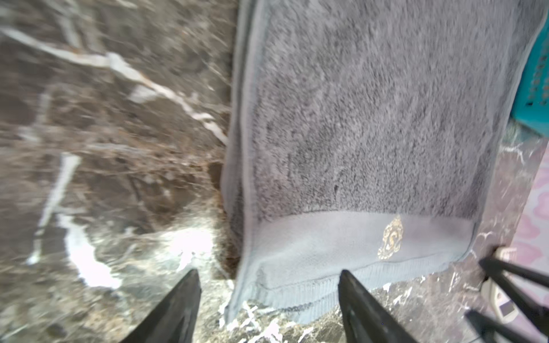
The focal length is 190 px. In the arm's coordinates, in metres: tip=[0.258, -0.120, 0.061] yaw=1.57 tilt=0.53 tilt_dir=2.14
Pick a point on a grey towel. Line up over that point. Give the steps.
Grey towel: at (374, 88)
Spot straight below the gripper: (233, 232)
Offset right in the image ≈ 0.105 m
Offset up in the image ≈ 0.097 m
Image right, in the arm's axes = (cos(yaw), sin(yaw)) = (cos(1.57), sin(1.57)) = (0.001, 1.000)
Image up, in the arm's axes = (-sin(yaw), cos(yaw)) = (-1.000, 0.001)
Move = offset right · image right + offset up · image up = 0.105 · (0.001, 1.000) + 0.097 · (-1.000, 0.001) = (-0.097, 0.105) m
Target = tip + move = (0.258, -0.120) + (-0.097, 0.105) = (0.161, -0.015) m
Distance to move = √((-0.097)² + 0.105²) = 0.143 m
Already lined up (within 0.02 m)? 0.143 ≥ 0.02, so no
